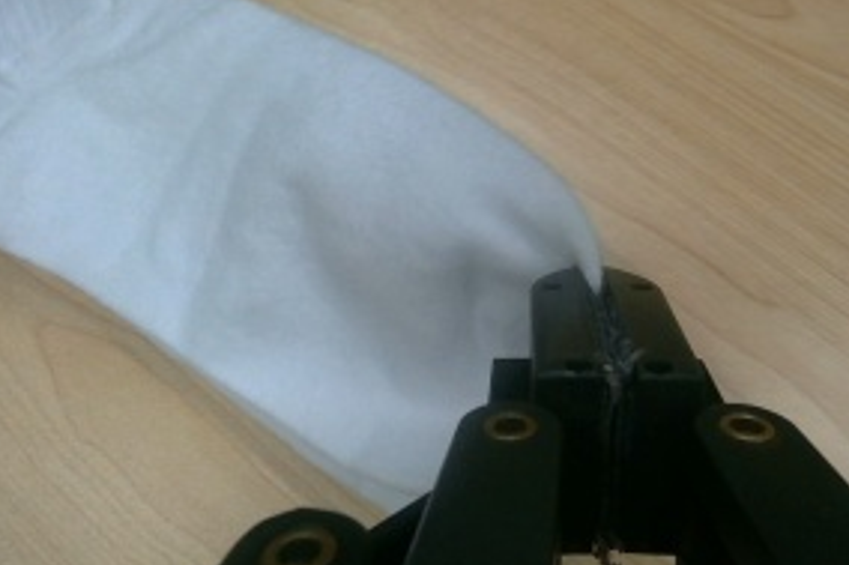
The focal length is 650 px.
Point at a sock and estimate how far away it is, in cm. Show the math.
Pixel: (264, 207)
Edge pixels: (121, 313), (299, 25)
Size in the image = sqrt((299 - 121)^2 + (313 - 25)^2) = 339 px
Real size: about 9.4 cm
Depth = focal length * real size / size in the image = 650 * 9.4 / 339 = 18.0 cm
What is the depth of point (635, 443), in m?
0.08
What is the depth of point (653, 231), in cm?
18.8
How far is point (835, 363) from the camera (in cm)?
17.9
